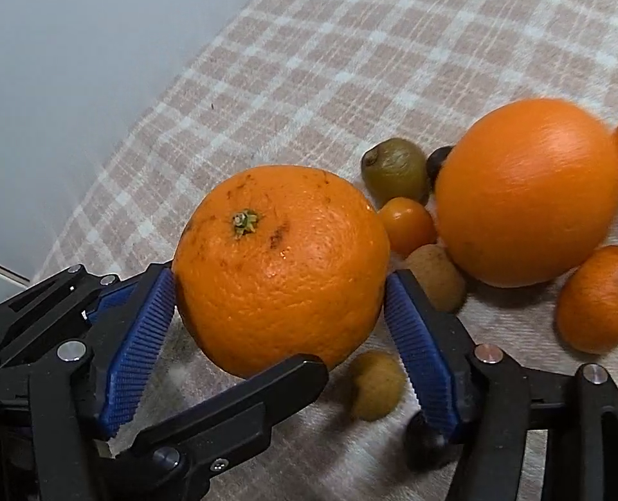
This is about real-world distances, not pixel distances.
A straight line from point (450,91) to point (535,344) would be 136 mm long.
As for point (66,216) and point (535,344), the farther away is point (66,216).
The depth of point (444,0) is 217 mm.
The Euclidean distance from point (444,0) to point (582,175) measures 185 mm.
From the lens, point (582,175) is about 101 mm away.
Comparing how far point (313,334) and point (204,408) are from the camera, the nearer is point (204,408).
